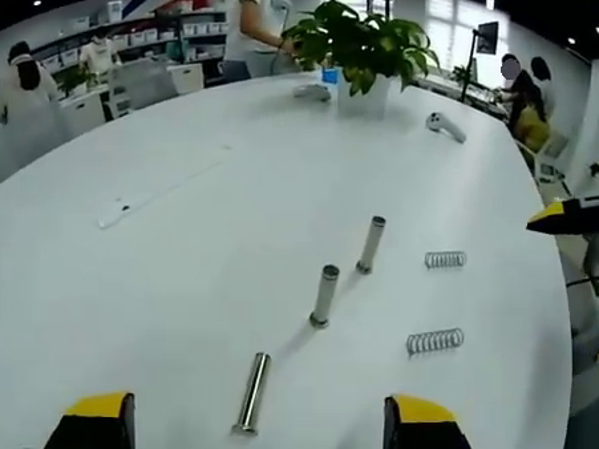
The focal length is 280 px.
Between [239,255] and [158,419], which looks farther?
[239,255]

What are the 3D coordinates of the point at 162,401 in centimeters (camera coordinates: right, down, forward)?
(-9.3, 12.1, 14.7)

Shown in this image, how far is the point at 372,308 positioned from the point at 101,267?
0.904 feet

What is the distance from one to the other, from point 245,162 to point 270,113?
31.1cm

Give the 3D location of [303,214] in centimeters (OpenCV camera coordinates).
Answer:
(0.5, -1.2, 33.0)

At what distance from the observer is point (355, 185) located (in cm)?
39.5

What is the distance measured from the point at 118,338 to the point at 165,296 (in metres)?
0.057

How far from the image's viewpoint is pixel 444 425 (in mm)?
72

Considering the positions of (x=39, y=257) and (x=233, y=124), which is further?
(x=233, y=124)

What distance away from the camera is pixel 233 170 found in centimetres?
41.4

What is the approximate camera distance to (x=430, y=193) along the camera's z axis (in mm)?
404

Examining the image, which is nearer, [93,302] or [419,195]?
[93,302]

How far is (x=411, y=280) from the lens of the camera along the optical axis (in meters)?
0.257

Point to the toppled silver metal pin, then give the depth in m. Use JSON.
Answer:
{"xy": [253, 392], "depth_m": 0.156}

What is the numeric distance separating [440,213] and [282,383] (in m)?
0.310

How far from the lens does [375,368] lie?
0.183m

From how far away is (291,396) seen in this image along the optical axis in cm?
16.3

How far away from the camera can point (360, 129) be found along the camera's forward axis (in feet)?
2.020
